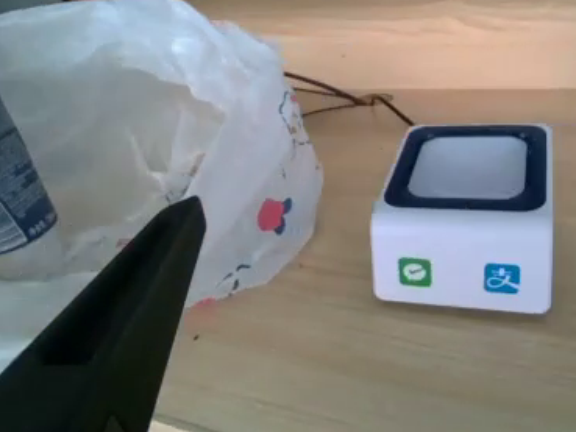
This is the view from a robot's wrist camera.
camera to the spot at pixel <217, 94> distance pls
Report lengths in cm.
~45.6 cm
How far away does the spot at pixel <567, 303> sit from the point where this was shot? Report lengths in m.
~0.272 m
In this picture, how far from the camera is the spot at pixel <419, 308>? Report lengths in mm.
~298 mm
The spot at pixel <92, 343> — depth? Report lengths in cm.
~8.5 cm
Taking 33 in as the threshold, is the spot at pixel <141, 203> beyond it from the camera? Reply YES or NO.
NO
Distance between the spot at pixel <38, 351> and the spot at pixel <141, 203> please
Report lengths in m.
~0.434 m
